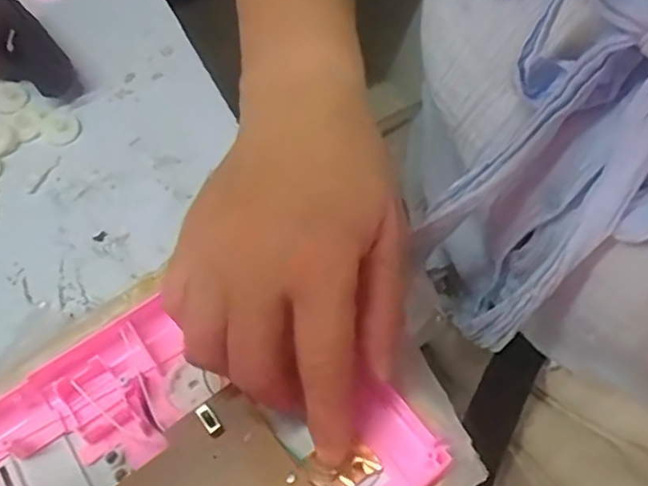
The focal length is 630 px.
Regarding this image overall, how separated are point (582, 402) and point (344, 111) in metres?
0.212

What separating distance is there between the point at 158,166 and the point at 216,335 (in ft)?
0.581

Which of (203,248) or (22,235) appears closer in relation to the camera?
(203,248)

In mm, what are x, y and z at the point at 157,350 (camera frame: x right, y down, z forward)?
(-74, 47, 286)

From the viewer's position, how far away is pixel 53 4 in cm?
46.4

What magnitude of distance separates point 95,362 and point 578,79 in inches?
8.85

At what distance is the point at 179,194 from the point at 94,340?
0.386 ft

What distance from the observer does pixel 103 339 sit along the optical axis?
11.08 inches

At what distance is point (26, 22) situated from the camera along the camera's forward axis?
0.420 m

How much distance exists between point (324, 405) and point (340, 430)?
1.5cm

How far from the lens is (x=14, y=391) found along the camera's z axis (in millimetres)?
267

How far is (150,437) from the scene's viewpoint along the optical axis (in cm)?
26.9

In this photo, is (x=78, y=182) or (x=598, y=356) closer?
(x=598, y=356)

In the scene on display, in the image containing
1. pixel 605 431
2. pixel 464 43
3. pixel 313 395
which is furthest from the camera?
pixel 605 431

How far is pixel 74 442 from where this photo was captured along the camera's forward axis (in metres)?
0.269

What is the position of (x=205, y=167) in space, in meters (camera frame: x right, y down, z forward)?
(-0.072, -0.046, 0.383)

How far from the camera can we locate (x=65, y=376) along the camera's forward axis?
275 mm

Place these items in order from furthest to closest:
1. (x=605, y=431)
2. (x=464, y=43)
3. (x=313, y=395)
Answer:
1. (x=605, y=431)
2. (x=464, y=43)
3. (x=313, y=395)

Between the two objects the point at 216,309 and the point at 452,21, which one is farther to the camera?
the point at 452,21

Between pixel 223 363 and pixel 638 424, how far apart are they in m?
0.229

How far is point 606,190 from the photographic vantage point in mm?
213

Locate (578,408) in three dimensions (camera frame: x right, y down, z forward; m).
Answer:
(0.138, 0.089, 0.353)

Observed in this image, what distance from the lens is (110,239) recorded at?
35.6cm
